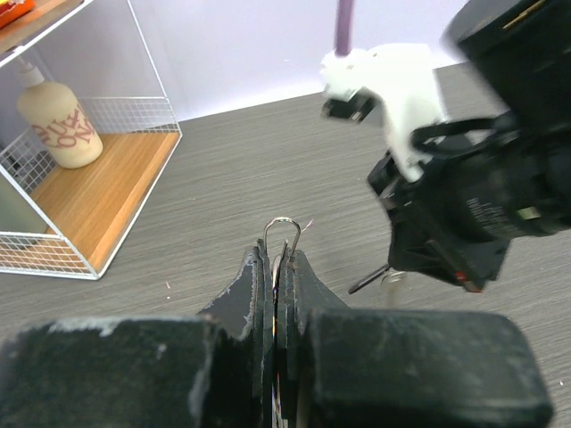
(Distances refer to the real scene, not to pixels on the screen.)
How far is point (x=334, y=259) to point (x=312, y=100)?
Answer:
371 mm
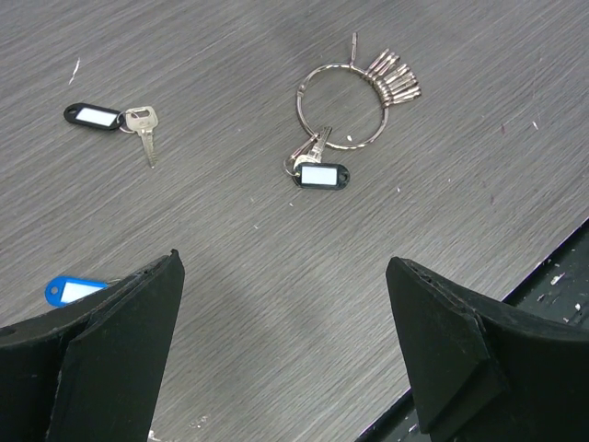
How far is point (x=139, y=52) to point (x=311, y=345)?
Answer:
285 mm
